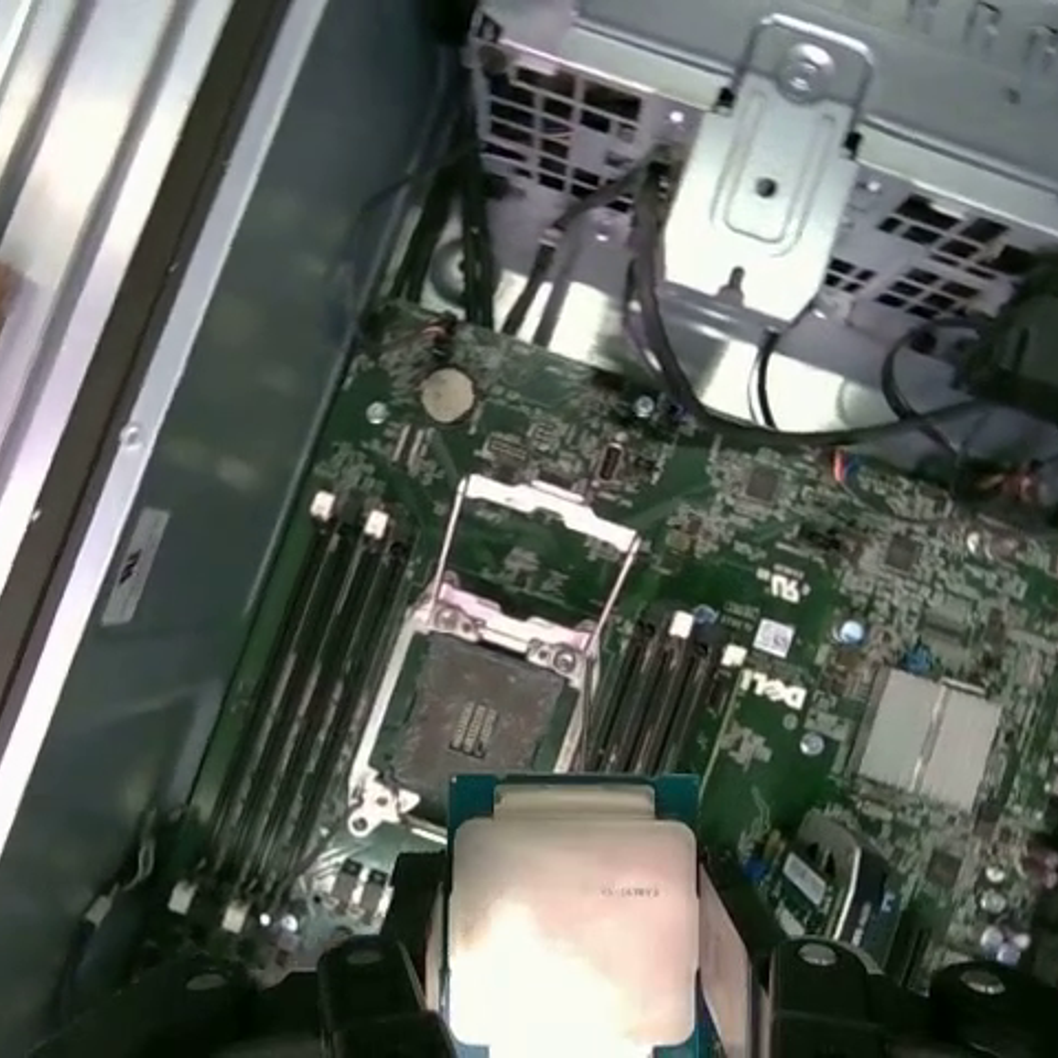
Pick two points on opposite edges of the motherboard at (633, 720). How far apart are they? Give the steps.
True span ≈ 30.0 cm
Edges: (258, 609), (1031, 838)
Span in pixels = √((1031 − 258)² + (838 − 609)²) = 806 px
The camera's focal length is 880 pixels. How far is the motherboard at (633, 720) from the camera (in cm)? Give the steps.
Depth = focal length × true span ÷ span in pixels = 880 × 30.0 ÷ 806 = 32.8 cm
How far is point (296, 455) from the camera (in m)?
0.317
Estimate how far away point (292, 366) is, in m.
0.279
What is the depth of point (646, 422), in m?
0.332
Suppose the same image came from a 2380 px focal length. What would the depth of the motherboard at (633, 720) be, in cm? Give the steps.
Depth = focal length × true span ÷ span in pixels = 2380 × 30.0 ÷ 806 = 88.6 cm
